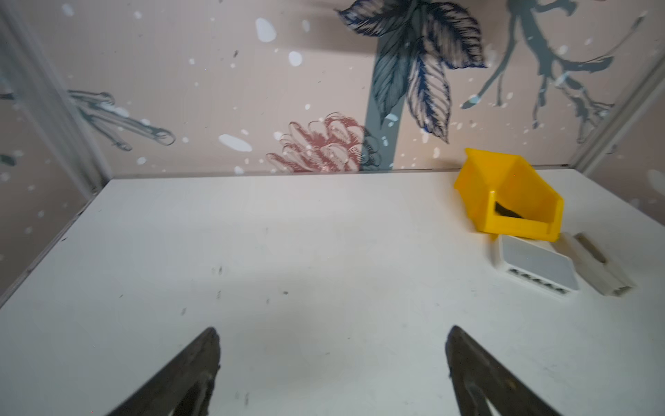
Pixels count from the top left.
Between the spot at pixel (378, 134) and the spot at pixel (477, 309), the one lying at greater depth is the spot at pixel (378, 134).
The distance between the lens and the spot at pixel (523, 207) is 0.436 metres.
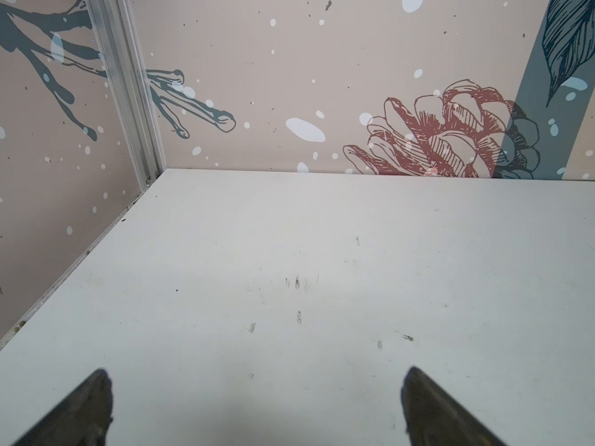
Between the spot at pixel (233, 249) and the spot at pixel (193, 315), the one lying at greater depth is the spot at pixel (233, 249).
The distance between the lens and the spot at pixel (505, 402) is 0.217 metres.
